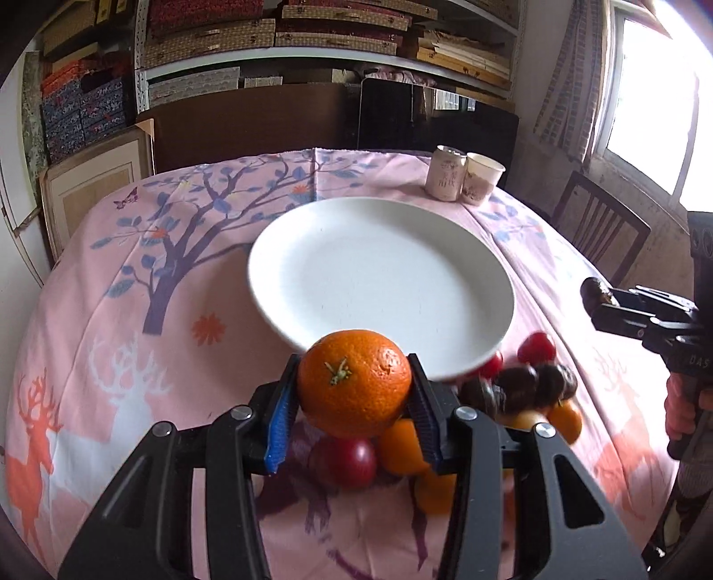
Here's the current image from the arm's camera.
In terms of the image's left and right, which way does the paper cup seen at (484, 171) go to reach the big orange seen at (355, 377)?
left
Would you say the big orange seen at (355, 377) is narrower than 1 in?
no
With respect to the paper cup seen at (484, 171), what is the relative position of the white plate seen at (392, 268) along the camera's left/right, up/down and forward/back axes? Round it.
left 7 in, down 7 in and back 4 in
is the big orange seen at (355, 377) down or up from the paper cup in the photo? one word answer
down
Does the big orange seen at (355, 377) lie closer to the camera than the paper cup, or farther from it?
closer
